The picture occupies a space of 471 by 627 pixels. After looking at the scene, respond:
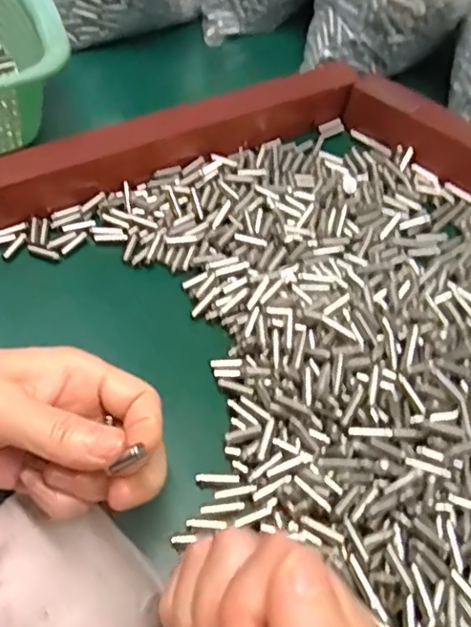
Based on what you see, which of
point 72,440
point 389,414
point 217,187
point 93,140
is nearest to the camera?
point 72,440

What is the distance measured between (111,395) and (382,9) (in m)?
0.37

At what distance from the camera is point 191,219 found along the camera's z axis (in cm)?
38.7

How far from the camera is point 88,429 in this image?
21.7 centimetres

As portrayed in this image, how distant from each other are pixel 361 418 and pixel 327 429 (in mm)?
18

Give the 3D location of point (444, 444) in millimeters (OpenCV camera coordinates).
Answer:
(98, 62, 296)

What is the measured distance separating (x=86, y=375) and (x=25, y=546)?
0.280ft

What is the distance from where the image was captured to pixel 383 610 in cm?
26.1

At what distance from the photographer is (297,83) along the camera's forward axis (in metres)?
0.43

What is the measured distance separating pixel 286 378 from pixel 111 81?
14.14 inches

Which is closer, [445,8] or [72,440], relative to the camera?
[72,440]

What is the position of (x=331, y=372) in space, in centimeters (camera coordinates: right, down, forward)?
(4.7, 3.0, 30.8)

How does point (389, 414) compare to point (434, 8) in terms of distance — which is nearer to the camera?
point (389, 414)

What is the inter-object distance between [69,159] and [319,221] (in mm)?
165

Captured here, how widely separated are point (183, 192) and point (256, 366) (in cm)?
14.3

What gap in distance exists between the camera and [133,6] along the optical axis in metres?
0.47

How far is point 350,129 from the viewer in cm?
45.4

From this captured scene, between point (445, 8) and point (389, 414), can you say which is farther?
point (445, 8)

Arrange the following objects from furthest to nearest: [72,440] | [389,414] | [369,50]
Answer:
1. [369,50]
2. [389,414]
3. [72,440]

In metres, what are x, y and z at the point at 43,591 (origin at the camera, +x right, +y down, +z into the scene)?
(-0.084, 0.119, 0.251)

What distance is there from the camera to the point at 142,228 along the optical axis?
37.7 centimetres

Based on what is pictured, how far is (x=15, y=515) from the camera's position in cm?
26.4

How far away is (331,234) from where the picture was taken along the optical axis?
0.39 metres
